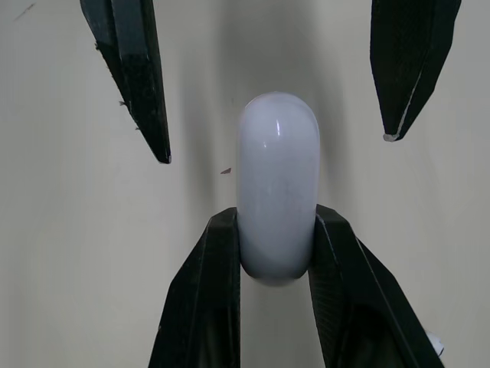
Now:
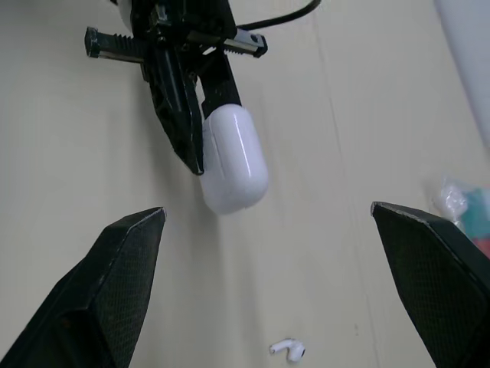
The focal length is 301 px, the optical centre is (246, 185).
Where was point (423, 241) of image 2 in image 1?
on the gripper
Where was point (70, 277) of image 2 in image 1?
on the gripper
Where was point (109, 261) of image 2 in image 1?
on the gripper
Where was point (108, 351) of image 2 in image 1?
on the gripper
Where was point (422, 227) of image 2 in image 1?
on the gripper
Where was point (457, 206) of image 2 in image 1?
out of view
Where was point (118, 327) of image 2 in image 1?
on the gripper
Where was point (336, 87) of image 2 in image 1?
out of view
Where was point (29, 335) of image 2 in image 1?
on the gripper
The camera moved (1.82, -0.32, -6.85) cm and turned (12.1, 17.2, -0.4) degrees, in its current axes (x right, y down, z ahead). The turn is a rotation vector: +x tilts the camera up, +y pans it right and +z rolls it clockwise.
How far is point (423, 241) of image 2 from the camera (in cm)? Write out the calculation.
Same point in image 1: it moves with the camera, so can't triangulate
Estimated depth ~ 7.3 cm
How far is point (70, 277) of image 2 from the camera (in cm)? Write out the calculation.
Same point in image 1: it moves with the camera, so can't triangulate
Estimated depth ~ 6.2 cm
